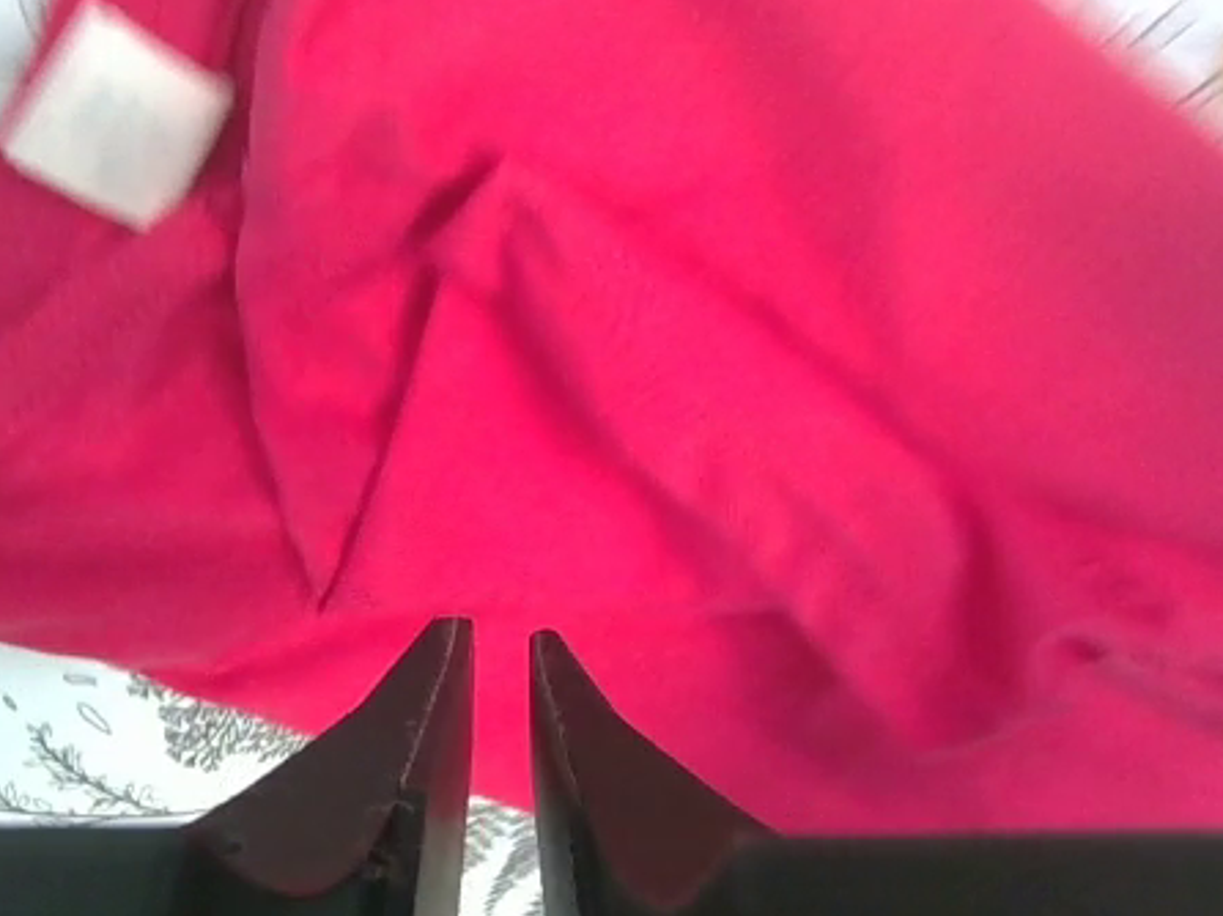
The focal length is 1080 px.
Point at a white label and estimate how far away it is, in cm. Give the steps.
Location: (119, 124)
Endpoints: (75, 198), (161, 45)
Size in pixels = sqrt((161 - 75)**2 + (198 - 45)**2) = 176 px
Physical size ~ 2.5 cm
Depth = focal length * physical size / size in pixels = 1080 * 2.5 / 176 = 15.3 cm
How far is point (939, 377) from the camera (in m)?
0.20
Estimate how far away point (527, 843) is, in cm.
25.5
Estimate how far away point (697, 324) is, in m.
0.18
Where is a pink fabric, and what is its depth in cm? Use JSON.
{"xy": [673, 275], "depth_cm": 17.9}
